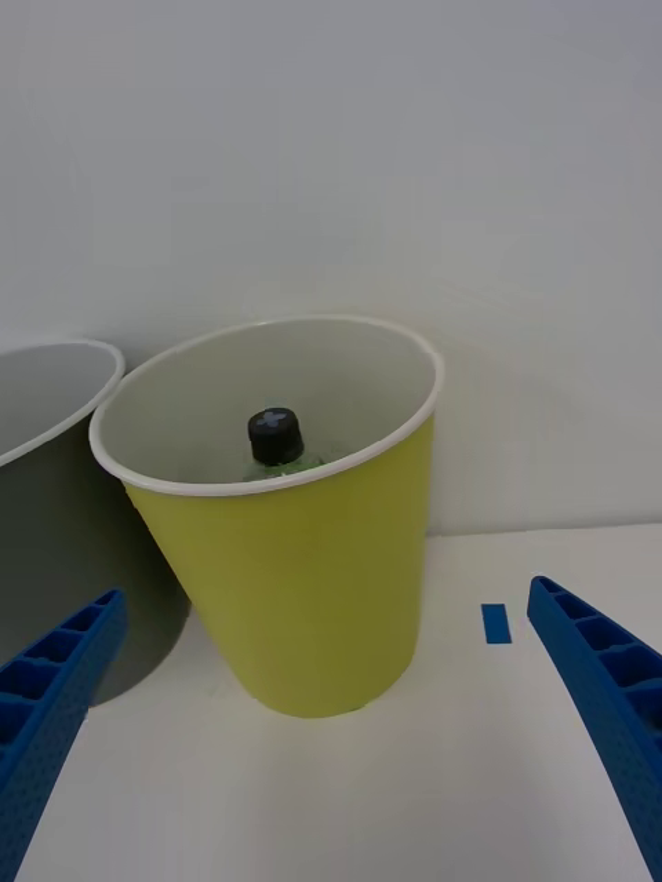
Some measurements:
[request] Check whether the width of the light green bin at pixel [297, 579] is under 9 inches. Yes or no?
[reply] yes
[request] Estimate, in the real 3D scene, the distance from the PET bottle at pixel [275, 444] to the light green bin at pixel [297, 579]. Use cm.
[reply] A straight line from the PET bottle at pixel [275, 444] to the light green bin at pixel [297, 579] would be 7.4 centimeters long.
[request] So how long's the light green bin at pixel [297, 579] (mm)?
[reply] Tip to tip, the light green bin at pixel [297, 579] measures about 273 millimeters.
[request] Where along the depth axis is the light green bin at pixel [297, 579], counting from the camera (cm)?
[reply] From the lens, the light green bin at pixel [297, 579] is about 28.4 centimeters away.
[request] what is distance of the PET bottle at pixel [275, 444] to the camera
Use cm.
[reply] Measured from the camera, the PET bottle at pixel [275, 444] is 30.1 centimeters away.
